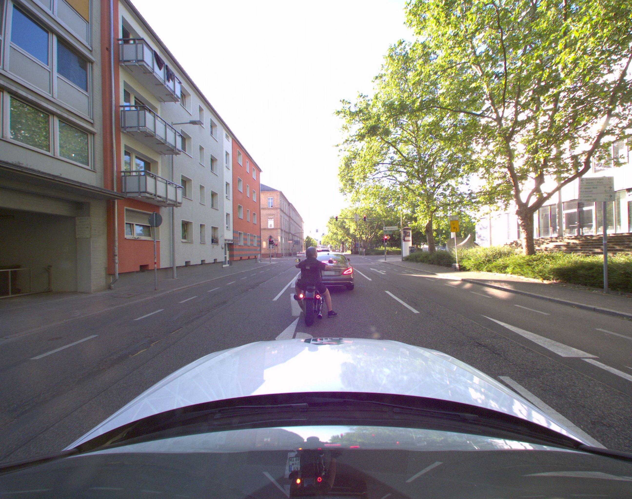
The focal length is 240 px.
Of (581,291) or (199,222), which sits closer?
(581,291)

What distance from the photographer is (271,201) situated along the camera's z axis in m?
49.2

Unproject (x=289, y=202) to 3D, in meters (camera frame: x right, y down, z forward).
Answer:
(-7.75, -11.36, 59.51)

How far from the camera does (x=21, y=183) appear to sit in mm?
6815

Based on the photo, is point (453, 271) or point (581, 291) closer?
point (581, 291)

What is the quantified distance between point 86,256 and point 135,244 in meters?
1.93

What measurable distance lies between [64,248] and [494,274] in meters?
18.8

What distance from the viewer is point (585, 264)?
836 centimetres

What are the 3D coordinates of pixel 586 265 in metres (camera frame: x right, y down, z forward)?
(9.26, 0.59, 8.25)

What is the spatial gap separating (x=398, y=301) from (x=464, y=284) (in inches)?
198

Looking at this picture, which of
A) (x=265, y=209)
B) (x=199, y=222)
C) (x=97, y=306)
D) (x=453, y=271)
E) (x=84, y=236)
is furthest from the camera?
(x=265, y=209)

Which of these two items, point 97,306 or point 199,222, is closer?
point 97,306

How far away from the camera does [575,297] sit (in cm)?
687

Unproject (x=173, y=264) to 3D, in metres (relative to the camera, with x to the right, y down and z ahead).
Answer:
(-8.10, 0.89, 13.04)

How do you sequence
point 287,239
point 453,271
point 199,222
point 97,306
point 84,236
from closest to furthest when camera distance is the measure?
point 97,306, point 84,236, point 453,271, point 199,222, point 287,239

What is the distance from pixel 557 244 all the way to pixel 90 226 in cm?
2634

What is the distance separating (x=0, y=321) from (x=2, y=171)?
143 inches

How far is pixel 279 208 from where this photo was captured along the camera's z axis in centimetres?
4858

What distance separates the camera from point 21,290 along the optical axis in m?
8.87

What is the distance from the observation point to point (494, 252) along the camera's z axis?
43.5 ft

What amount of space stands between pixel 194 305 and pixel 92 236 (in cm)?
559

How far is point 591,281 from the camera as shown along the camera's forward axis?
7.79 m

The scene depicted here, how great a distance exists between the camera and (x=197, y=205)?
16.1 metres
